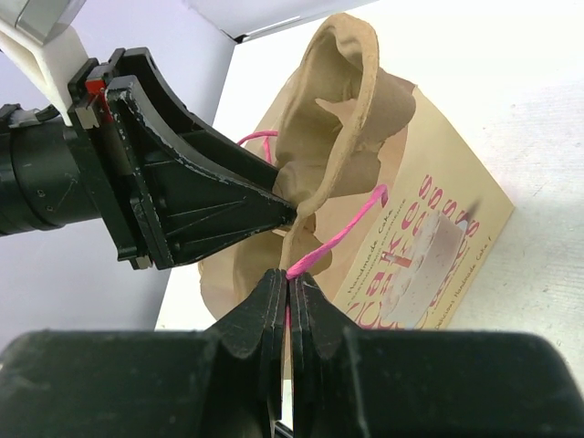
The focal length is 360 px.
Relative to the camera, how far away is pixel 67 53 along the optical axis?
152 mm

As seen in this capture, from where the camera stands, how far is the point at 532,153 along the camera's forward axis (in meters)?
0.40

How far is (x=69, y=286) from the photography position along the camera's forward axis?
0.70 meters

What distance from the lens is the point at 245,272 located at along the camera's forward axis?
0.27 metres

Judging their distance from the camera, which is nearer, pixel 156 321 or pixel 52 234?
pixel 52 234

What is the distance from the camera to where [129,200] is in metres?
0.18

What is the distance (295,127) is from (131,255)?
130mm

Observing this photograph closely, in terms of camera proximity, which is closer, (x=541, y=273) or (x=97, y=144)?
(x=97, y=144)

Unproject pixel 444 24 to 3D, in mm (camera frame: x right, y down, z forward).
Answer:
(225, -281, 517)

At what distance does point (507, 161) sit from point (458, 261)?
0.499ft

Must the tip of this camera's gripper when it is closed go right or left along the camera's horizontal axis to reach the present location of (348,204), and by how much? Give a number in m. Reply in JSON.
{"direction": "right", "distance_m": 0.040}

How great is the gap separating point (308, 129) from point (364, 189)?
0.06 m

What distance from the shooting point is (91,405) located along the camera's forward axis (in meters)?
0.03

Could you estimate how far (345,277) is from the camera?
0.24m

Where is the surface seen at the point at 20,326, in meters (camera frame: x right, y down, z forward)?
(-0.490, 0.197, 0.644)

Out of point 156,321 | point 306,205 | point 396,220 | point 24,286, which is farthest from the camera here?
point 156,321

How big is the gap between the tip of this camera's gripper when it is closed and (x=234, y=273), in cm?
12.5

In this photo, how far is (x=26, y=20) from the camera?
128 mm

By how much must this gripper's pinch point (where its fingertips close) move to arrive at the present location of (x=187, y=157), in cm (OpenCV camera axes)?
(-4.6, -4.8, 2.3)

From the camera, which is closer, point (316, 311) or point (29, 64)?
point (316, 311)

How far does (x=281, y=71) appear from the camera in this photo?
731 millimetres

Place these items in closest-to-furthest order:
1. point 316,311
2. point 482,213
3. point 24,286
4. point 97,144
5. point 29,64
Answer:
1. point 316,311
2. point 29,64
3. point 97,144
4. point 482,213
5. point 24,286

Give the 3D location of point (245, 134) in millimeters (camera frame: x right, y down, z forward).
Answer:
(-95, -174, 754)

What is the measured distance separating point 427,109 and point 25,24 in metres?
0.22

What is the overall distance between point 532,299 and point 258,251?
298 mm

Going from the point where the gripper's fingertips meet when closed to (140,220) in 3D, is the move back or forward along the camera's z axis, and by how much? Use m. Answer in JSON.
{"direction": "forward", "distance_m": 0.028}

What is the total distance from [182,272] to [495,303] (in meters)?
0.60
